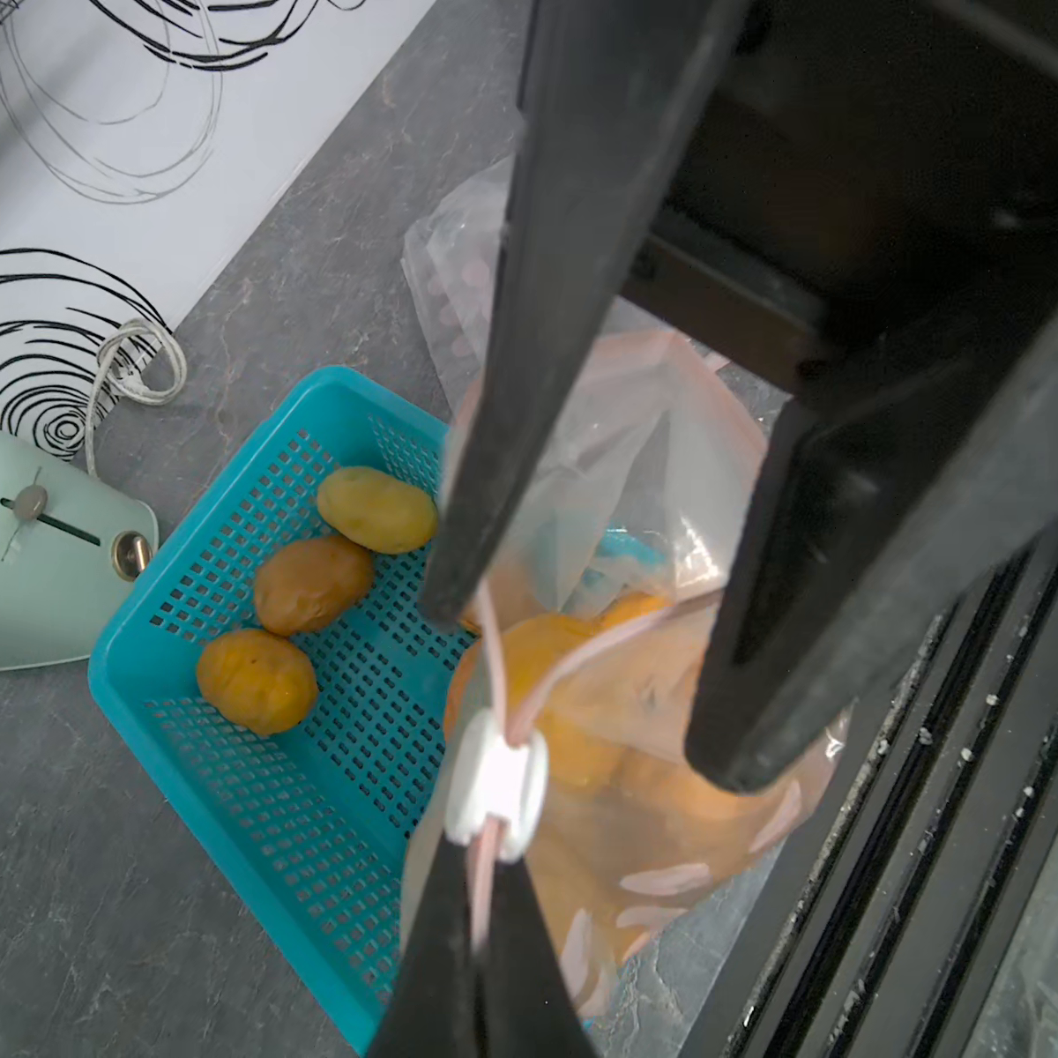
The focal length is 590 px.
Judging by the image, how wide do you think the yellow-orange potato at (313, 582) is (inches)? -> Roughly 3.3in
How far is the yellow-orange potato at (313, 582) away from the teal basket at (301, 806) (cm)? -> Roughly 13.8cm
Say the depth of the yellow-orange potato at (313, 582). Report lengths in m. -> Roughly 0.420m
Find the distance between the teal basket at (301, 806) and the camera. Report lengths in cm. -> Roughly 38.7cm
